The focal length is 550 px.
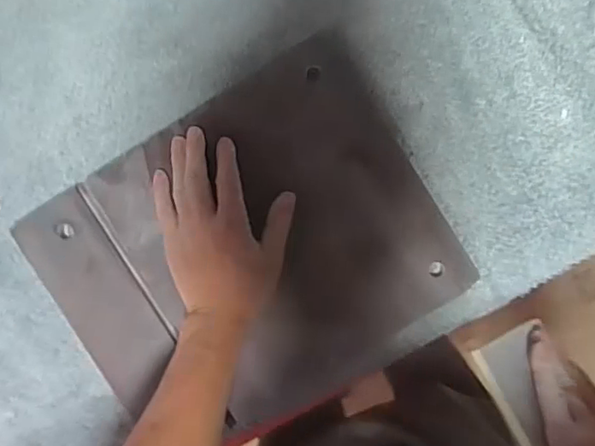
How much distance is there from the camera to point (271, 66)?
0.54 metres

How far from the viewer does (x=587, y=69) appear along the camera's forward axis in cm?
53.1

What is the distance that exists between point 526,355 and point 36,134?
52.6 cm

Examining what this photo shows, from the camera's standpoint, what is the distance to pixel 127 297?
0.55 metres

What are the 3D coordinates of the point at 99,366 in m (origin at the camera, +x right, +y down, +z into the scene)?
(-0.200, 0.145, 0.568)

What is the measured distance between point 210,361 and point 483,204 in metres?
0.30

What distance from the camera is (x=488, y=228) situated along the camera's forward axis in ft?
1.82

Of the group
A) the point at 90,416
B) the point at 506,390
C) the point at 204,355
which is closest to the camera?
the point at 204,355

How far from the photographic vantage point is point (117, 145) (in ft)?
1.83

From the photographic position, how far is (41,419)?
0.60m

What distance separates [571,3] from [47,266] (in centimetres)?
57.7

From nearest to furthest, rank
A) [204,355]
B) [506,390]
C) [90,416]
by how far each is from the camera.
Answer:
[204,355] < [506,390] < [90,416]

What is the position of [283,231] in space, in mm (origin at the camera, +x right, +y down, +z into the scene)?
(-13, 7, 527)

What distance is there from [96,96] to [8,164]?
0.380 feet

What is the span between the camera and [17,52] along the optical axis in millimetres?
545

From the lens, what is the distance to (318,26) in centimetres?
53.0

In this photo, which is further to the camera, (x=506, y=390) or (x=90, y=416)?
(x=90, y=416)

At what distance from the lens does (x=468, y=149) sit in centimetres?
54.6

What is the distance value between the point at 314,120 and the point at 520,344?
11.40 inches

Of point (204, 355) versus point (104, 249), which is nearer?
point (204, 355)

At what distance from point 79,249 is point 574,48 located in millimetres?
521

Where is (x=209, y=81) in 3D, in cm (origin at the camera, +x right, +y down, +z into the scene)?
(-8.7, -14.1, 54.4)
